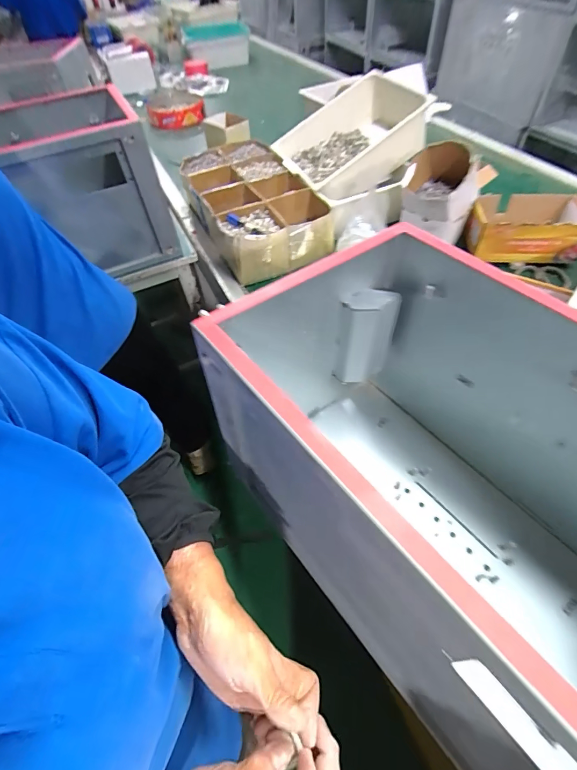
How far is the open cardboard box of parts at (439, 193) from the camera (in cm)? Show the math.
Endpoints: (461, 143), (422, 229)
Real size ≈ 22.2 cm
Size in pixels = √((461 - 422)² + (229 - 143)²) = 94 px
Focal length ≈ 380 px
Distance from the camera = focal length × real size / size in pixels = 380 × 22.2 / 94 = 89.7 cm
